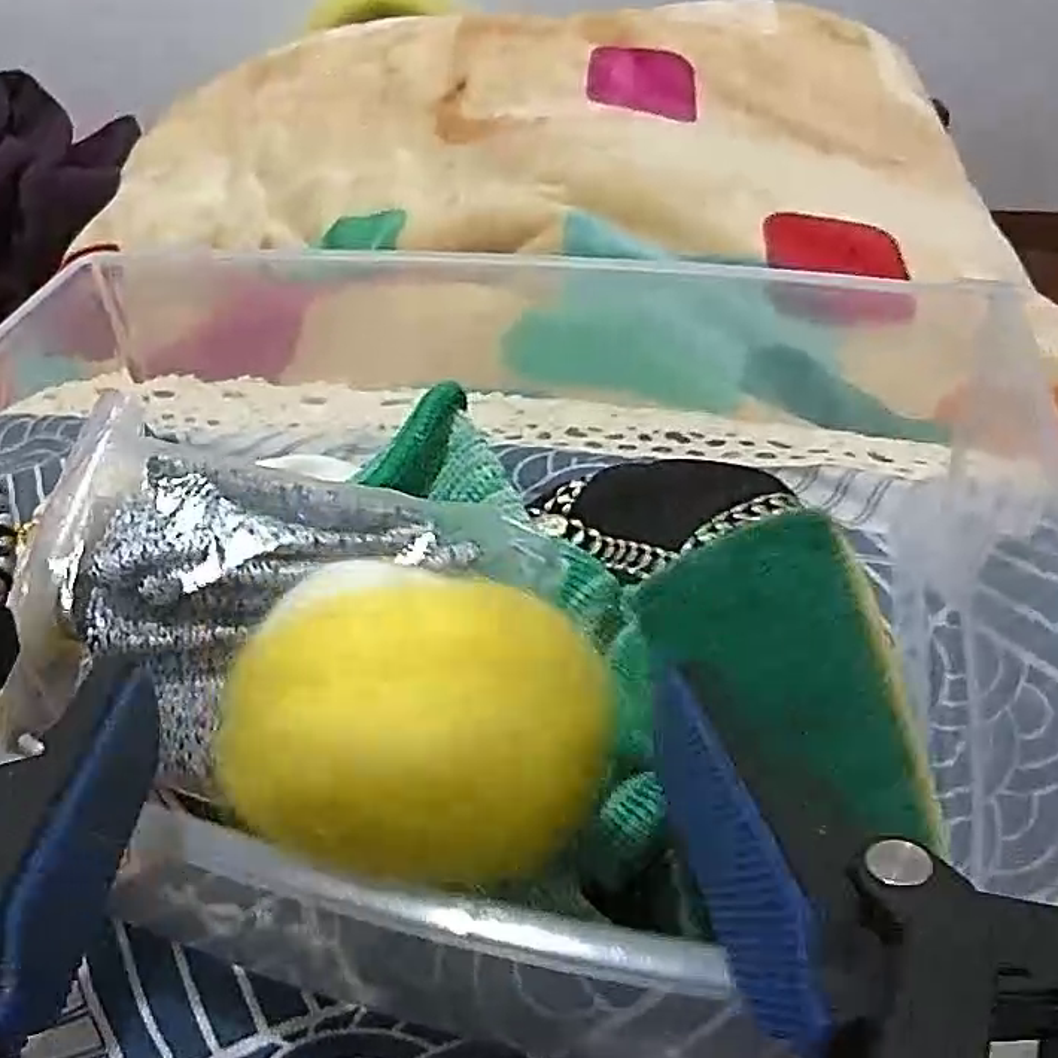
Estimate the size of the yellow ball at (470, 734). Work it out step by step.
True size: about 4.8 cm
Opposite edges: (223, 698), (607, 754)
Apparent size = sqrt((607 - 223)^2 + (754 - 698)^2) = 388 px
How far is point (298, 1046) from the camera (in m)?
0.14
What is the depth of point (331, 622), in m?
0.11
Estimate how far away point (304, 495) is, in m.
0.15
